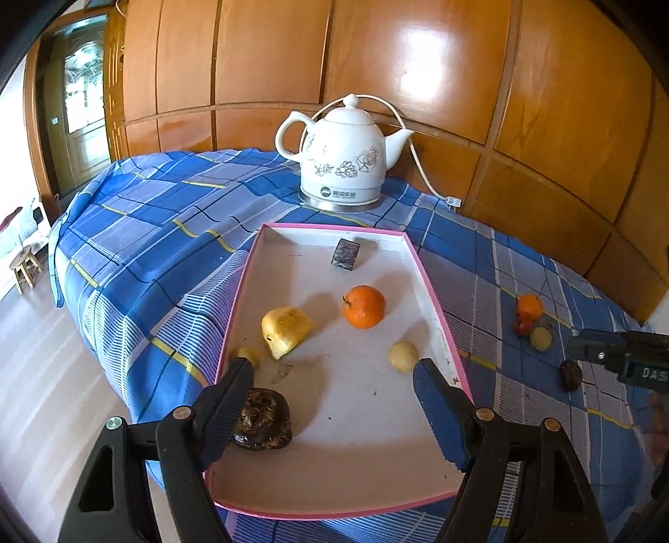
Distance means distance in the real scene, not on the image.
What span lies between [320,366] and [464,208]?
1.641 feet

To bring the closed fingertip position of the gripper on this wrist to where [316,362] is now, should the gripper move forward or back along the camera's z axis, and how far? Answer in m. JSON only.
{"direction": "forward", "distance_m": 0.082}

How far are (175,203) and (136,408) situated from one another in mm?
399

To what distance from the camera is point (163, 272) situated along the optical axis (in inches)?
9.62

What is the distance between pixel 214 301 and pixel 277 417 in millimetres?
130

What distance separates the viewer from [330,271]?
0.299 metres

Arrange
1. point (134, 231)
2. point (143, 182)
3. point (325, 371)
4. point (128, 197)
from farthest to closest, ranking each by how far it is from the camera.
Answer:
point (143, 182) → point (128, 197) → point (134, 231) → point (325, 371)

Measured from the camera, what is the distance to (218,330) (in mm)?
212

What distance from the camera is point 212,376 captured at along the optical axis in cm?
18.1

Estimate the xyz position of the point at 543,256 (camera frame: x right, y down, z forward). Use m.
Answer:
(0.465, -0.077, 0.421)

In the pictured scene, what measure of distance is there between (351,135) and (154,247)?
1.100 ft

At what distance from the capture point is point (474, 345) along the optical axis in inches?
9.68

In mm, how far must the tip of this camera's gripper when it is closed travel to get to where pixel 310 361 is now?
87

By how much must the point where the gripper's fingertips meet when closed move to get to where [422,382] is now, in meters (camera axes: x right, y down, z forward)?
(0.038, 0.004, -0.032)

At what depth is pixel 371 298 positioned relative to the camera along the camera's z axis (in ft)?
0.762

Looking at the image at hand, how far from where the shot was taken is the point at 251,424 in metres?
0.144

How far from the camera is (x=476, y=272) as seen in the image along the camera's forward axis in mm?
342

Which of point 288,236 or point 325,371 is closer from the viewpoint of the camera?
point 325,371

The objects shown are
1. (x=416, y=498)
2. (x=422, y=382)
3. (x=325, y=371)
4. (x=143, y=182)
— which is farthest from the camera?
(x=143, y=182)

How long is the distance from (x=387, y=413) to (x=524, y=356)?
0.201 metres

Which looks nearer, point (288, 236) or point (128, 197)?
point (288, 236)

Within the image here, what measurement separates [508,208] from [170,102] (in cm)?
113.3

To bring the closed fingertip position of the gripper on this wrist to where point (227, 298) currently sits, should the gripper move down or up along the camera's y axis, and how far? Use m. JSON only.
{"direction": "up", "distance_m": 0.028}

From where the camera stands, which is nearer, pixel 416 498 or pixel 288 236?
pixel 416 498

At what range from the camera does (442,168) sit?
0.478m

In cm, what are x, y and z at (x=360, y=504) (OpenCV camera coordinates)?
(1.9, 14.6, 13.0)

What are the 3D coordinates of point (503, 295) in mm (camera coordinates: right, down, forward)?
(250, 5, 317)
